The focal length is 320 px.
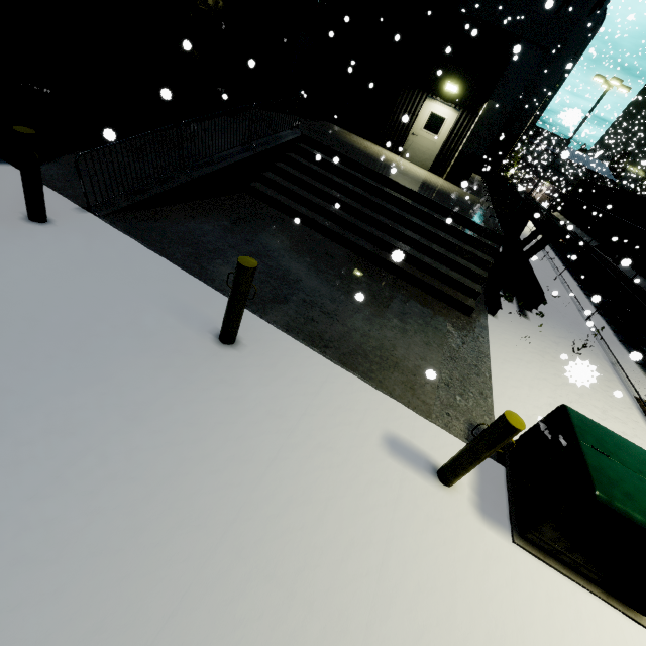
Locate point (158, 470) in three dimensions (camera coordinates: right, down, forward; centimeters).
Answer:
(-135, 122, 266)

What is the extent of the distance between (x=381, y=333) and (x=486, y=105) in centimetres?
1241

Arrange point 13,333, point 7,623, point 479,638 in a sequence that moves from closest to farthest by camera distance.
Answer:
1. point 7,623
2. point 479,638
3. point 13,333

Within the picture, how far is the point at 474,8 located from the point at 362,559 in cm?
3379

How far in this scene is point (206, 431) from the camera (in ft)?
10.1

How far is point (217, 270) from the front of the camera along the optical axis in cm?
530

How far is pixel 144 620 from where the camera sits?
6.57 feet

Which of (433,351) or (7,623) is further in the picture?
(433,351)

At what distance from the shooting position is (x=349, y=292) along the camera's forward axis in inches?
251

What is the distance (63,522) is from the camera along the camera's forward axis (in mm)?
2205

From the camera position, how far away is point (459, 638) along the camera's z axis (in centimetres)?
254

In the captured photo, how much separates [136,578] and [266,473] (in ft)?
3.75

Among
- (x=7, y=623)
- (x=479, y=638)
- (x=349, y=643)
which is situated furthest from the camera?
(x=479, y=638)

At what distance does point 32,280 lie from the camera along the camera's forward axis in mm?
3678

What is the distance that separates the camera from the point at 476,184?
1922cm

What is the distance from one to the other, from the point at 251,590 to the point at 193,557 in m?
0.48

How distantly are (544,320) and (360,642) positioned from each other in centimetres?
1010

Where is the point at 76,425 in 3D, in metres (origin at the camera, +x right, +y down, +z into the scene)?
(-2.06, 0.86, 2.70)

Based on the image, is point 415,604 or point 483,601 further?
point 483,601

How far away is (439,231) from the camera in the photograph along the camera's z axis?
880cm

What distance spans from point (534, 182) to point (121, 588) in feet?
258

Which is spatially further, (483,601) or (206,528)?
(483,601)

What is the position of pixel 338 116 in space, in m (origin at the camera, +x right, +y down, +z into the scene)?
(0.73, -9.61, 15.03)
